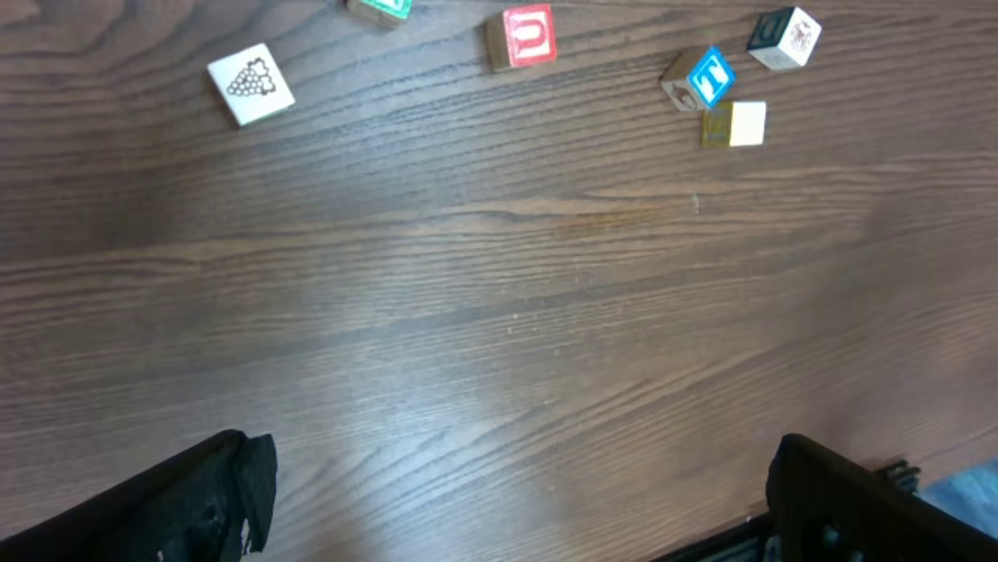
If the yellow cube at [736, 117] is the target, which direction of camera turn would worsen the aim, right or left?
Left.
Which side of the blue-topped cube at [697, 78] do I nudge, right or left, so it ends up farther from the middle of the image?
Left.
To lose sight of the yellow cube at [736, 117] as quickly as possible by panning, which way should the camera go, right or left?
Left.
